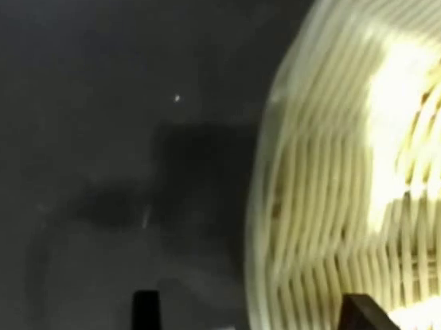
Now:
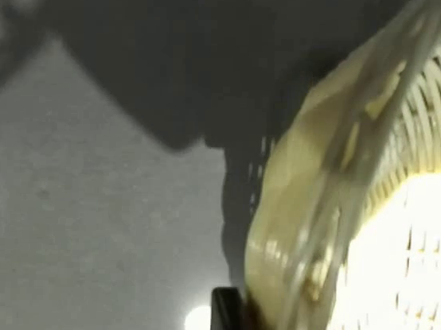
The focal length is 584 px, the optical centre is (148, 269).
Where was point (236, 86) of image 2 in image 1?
[190, 192]
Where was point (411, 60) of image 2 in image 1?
moved
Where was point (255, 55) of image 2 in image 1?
[218, 152]
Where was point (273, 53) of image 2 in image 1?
[242, 151]
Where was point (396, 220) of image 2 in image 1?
out of view
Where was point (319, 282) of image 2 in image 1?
moved
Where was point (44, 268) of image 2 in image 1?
out of view
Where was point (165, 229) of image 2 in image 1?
out of view
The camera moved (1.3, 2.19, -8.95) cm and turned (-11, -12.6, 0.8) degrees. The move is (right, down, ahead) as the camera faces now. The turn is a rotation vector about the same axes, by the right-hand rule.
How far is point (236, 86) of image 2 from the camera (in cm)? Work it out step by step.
In image 1: (190, 192)
Lens distortion: small
With the camera's turn undone = (190, 192) rotated by (11, 12.6, -0.8) degrees = (327, 65)
Disparity in x = 327 − 236 = 91 px
Pixels from centre = 327 − 148 = 179 px
Depth = (focal length × move right − pixels from centre × move ahead) / disparity = (584 × 1.3 − 179 × (-8.95)) / 91 = (759.2 − (-1602.05)) / 91 = 2361.25 / 91 = 25.9 cm
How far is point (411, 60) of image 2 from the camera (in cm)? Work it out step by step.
In image 1: it moved, so can't triangulate
Estimated depth ≈ 11.0 cm
